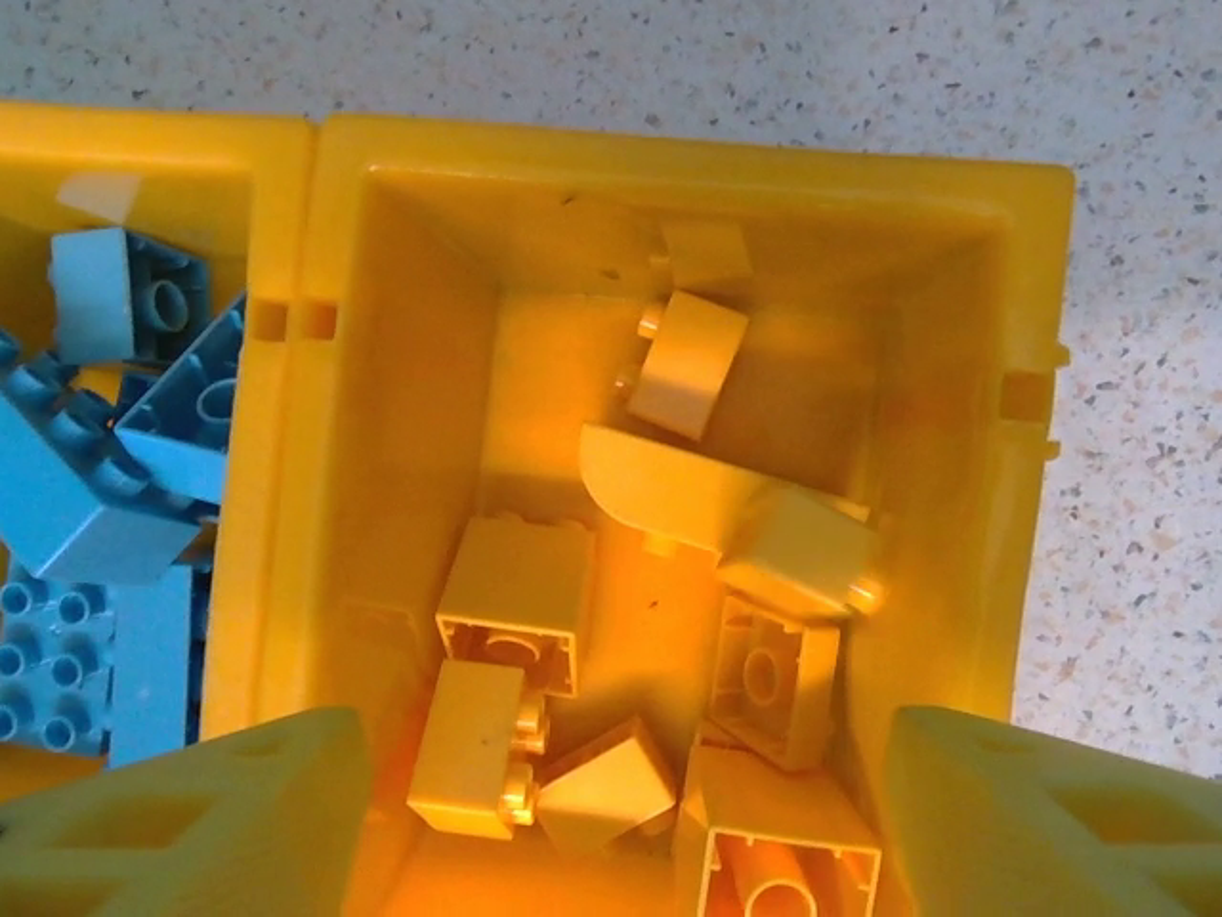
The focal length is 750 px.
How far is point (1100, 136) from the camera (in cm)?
18.0
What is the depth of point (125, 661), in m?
0.177
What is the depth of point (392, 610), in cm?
15.0
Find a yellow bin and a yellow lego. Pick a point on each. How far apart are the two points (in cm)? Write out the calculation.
Yellow bin: pixel (485, 266), depth: about 17.2 cm
Yellow lego: pixel (472, 778), depth: about 15.8 cm
Difference across the image: about 11.2 cm
Depth difference = 17.2 - 15.8 = 1.4 cm
Total distance = sqrt(difference across the image^2 + depth difference^2) = sqrt(11.2^2 + 1.4^2) = 11.3 cm
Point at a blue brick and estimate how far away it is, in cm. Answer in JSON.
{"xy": [128, 291], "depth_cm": 17.8}
